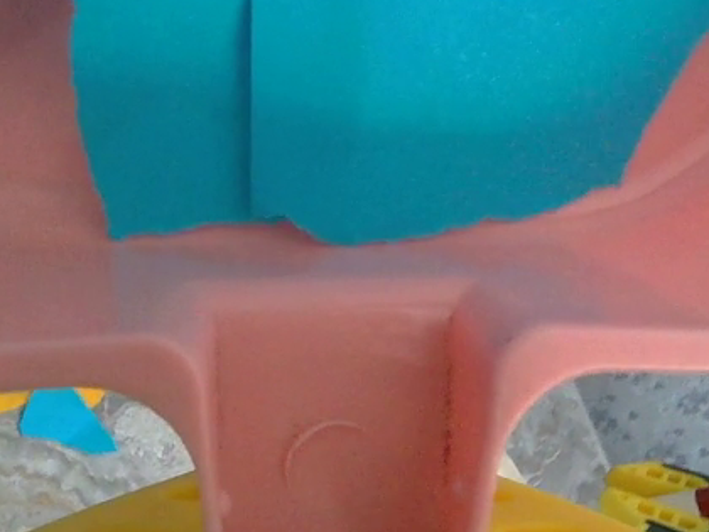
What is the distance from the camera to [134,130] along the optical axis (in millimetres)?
73

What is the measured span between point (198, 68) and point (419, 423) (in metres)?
0.045

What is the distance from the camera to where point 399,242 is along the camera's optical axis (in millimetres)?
76

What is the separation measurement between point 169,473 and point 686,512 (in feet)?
1.086

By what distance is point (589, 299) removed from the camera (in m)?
0.065

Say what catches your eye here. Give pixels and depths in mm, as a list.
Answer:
- dustpan (335, 483): 63 mm

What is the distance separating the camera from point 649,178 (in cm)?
8.1

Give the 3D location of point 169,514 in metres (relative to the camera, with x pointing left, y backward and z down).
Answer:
(0.021, -0.074, 0.028)

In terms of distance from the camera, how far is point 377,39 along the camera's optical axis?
0.072 m

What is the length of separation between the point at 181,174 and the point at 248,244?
0.038ft

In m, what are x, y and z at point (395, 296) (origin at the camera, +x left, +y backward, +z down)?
(-0.004, -0.061, 0.003)

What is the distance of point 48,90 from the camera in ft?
0.241

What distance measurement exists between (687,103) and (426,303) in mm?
45

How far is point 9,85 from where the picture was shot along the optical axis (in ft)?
0.239

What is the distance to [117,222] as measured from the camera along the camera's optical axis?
0.243ft
